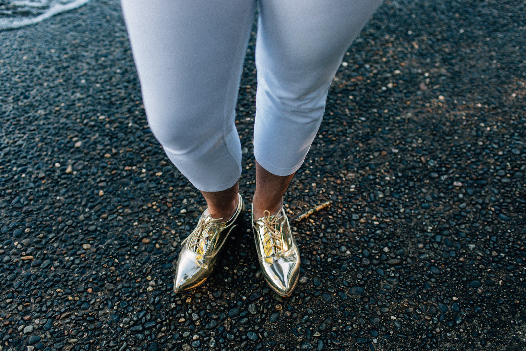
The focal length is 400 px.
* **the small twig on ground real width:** 0.01m
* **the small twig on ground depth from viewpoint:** 0.87m
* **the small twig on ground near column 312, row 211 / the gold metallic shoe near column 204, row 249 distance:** 0.26m
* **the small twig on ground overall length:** 0.09m
